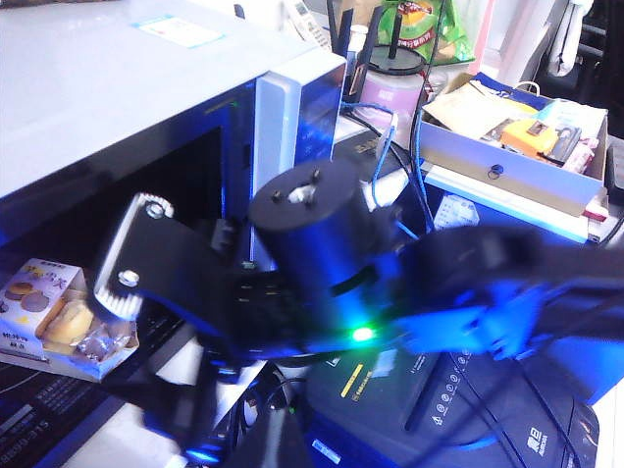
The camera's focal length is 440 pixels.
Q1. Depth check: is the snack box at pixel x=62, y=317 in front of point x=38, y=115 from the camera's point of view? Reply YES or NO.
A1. NO

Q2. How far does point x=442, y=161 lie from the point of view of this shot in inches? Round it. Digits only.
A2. 31

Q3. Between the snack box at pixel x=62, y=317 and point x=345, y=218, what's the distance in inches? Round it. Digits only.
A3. 10

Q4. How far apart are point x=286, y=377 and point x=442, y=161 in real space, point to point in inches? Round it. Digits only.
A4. 18

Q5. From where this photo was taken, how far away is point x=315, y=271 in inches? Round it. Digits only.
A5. 8

